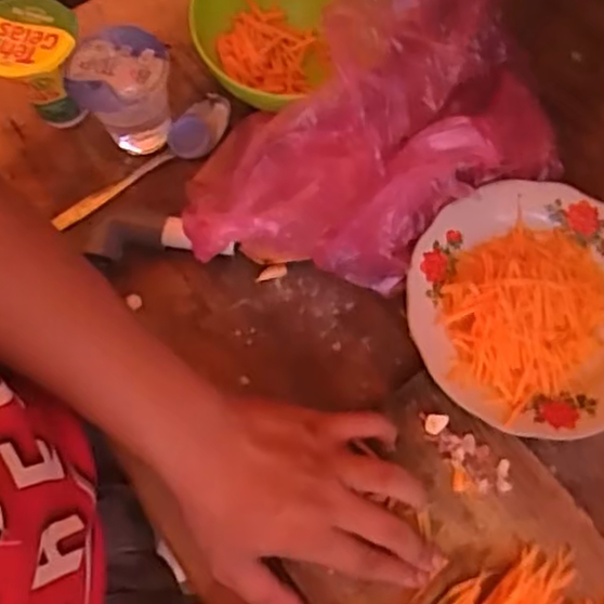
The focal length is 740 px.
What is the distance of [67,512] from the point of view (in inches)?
14.51

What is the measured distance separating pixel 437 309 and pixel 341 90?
0.168 metres

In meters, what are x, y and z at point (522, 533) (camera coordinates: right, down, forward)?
(0.142, 0.145, 0.490)

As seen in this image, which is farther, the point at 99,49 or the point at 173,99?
the point at 173,99

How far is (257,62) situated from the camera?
0.565m

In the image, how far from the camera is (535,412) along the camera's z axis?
0.495 meters

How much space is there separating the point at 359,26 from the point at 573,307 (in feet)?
0.817

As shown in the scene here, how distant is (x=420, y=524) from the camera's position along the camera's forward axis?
0.482 metres

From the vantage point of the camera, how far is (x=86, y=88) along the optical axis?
0.509 metres

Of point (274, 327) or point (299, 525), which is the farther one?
point (274, 327)

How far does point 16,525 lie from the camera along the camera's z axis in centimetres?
31.3

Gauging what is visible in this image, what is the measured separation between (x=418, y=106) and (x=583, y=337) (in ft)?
0.657

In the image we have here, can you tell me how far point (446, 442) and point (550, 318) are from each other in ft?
0.365

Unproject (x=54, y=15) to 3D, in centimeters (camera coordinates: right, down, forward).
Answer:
(-17.6, -20.4, 51.3)

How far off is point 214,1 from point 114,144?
14.0 cm

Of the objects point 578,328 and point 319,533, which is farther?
point 578,328

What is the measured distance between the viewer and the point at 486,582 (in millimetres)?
483

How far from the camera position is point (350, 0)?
1.609 feet

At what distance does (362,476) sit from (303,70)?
1.087 feet

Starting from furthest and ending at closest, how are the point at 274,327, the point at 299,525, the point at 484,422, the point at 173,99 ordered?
the point at 173,99 > the point at 274,327 > the point at 484,422 > the point at 299,525

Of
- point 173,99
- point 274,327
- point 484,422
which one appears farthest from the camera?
point 173,99

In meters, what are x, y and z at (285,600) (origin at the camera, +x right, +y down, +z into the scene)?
(-0.009, 0.176, 0.476)

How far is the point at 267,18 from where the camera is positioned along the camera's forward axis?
593 mm
